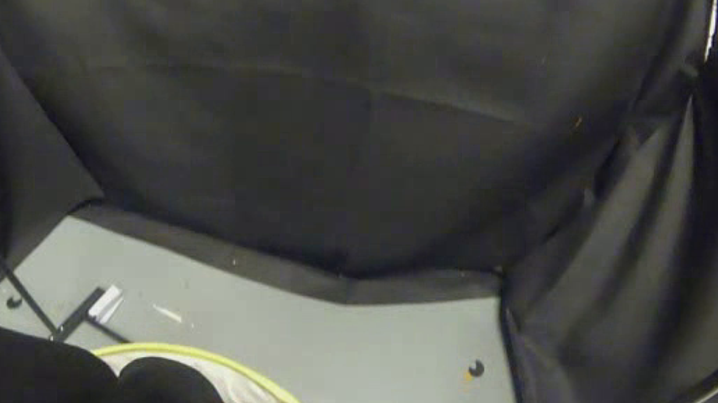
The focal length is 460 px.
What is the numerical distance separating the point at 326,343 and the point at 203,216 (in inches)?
17.43

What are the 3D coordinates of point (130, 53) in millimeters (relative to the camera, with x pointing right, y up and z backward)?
(-403, 331, -722)

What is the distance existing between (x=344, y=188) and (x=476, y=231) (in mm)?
347

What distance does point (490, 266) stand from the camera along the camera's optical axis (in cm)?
115.6

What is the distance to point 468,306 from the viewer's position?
1.170m

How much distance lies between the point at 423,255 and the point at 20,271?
3.201 ft

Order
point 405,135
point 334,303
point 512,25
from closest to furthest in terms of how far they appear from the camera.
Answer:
1. point 512,25
2. point 405,135
3. point 334,303

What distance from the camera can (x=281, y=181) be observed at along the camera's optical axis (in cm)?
91.6

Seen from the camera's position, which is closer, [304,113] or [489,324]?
[304,113]

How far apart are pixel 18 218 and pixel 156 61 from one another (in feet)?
1.905

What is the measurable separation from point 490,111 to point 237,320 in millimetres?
714

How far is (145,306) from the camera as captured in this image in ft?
2.827

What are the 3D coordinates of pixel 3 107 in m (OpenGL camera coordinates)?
(-0.723, 0.253, -0.706)

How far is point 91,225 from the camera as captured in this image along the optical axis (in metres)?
0.972

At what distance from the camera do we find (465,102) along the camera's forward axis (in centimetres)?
77.4

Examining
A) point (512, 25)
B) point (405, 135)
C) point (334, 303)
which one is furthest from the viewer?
point (334, 303)

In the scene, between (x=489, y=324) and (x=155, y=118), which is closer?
(x=155, y=118)

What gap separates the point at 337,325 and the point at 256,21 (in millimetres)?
751

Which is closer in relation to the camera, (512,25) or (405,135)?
(512,25)

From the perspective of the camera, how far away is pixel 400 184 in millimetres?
906

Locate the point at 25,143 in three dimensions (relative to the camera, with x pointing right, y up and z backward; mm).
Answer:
(-715, 164, -776)

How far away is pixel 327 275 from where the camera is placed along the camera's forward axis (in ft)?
3.597

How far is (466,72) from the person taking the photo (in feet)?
2.425
